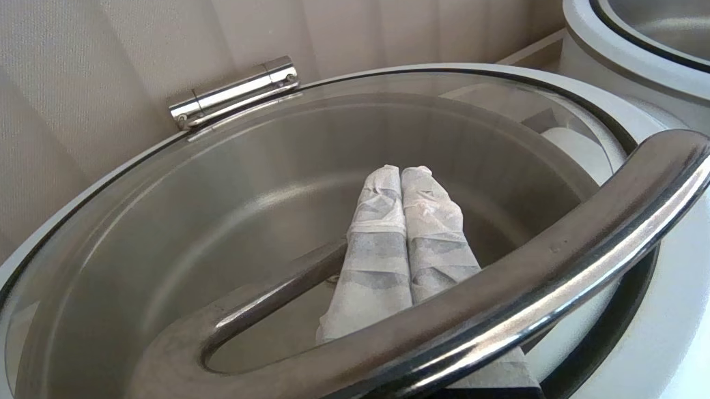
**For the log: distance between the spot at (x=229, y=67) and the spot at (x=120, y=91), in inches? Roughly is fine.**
4in.

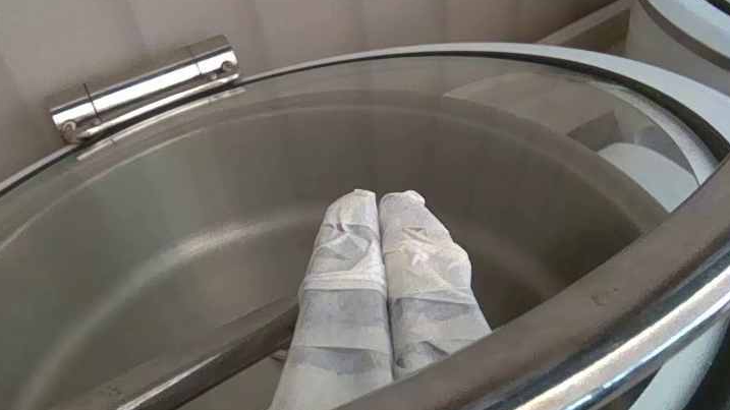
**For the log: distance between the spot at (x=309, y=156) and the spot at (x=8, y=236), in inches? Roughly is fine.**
6in.

